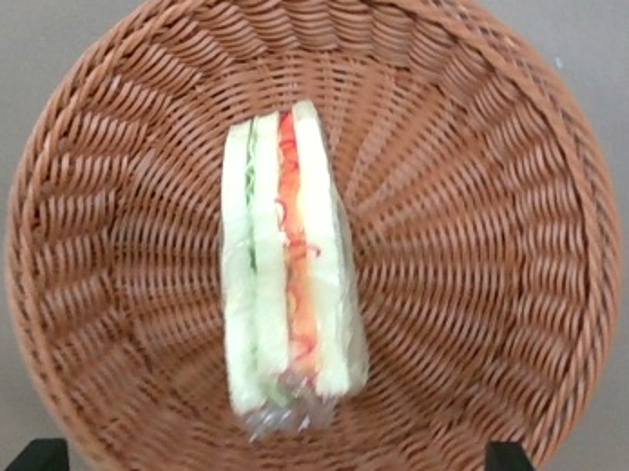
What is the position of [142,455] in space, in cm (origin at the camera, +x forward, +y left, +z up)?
(36.9, 8.9, -11.4)

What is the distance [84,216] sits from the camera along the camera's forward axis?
369 millimetres

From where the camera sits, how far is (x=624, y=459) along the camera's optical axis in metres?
0.393

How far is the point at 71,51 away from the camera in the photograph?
0.381 meters

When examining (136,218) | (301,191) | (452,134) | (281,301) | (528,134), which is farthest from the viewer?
(136,218)

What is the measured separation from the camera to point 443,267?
1.210ft

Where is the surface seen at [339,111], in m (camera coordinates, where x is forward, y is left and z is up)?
(0.362, -0.013, 0.064)

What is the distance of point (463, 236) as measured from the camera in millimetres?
365

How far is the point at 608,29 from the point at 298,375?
0.242m

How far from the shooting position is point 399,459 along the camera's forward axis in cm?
37.9

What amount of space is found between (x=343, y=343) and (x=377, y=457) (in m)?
0.133

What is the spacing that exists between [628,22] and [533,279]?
0.465 ft

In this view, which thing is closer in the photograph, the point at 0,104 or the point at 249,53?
the point at 249,53

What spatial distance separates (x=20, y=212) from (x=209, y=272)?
3.90 inches

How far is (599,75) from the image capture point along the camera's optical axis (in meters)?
0.361

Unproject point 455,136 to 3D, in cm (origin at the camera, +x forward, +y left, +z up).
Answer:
(35.9, -7.3, 5.1)

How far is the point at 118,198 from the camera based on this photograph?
1.260 ft

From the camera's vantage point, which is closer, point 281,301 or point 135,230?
point 281,301

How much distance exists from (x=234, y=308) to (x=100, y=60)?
0.136 metres

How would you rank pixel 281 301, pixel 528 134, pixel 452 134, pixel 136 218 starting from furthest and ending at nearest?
pixel 136 218 → pixel 452 134 → pixel 528 134 → pixel 281 301

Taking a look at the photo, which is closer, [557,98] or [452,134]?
[557,98]

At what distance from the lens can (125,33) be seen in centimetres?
32.4

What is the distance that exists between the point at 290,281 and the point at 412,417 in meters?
0.140
